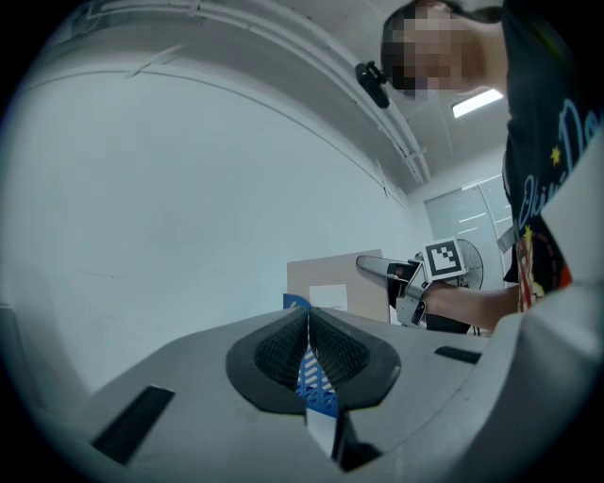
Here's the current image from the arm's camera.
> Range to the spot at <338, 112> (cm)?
141.5
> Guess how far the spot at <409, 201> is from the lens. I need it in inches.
92.6
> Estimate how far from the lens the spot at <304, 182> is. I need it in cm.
73.3
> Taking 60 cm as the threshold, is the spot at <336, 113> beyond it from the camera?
yep
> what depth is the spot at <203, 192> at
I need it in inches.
17.0
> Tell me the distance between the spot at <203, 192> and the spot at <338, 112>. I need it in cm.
193.6
